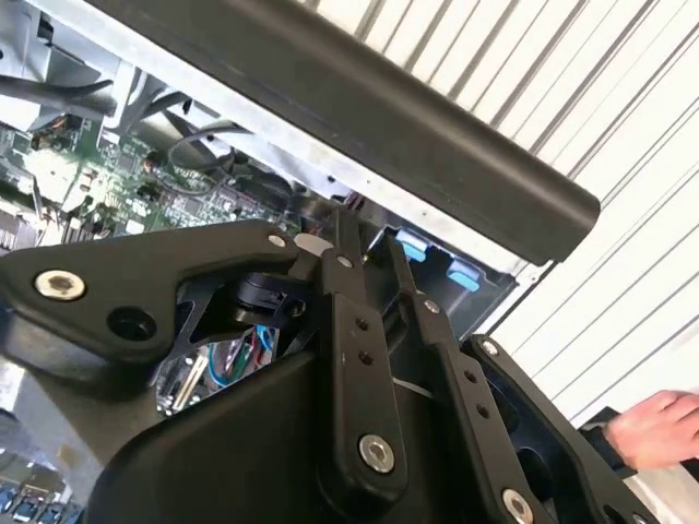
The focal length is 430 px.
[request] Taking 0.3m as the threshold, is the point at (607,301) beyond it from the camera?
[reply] yes
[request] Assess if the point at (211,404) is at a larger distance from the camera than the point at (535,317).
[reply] no
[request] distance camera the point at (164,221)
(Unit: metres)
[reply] 0.364m
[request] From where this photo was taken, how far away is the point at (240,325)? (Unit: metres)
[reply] 0.107m
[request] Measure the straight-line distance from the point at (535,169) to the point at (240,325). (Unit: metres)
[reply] 0.140m
